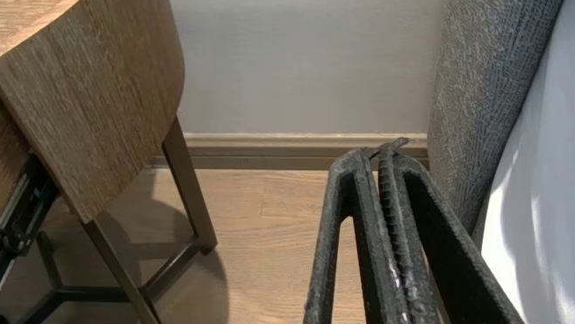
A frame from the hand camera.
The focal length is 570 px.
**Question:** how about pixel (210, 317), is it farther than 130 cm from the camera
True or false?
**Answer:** false

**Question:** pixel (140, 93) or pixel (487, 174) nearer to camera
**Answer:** pixel (140, 93)

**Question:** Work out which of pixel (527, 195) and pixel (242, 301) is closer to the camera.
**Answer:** pixel (527, 195)

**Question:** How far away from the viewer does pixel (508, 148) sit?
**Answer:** 49.1 cm

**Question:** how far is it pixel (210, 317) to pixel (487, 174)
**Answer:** 53.1 cm

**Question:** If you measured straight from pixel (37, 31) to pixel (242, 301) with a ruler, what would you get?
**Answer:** 67.2 cm

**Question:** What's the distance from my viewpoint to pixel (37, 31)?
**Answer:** 31.8 cm

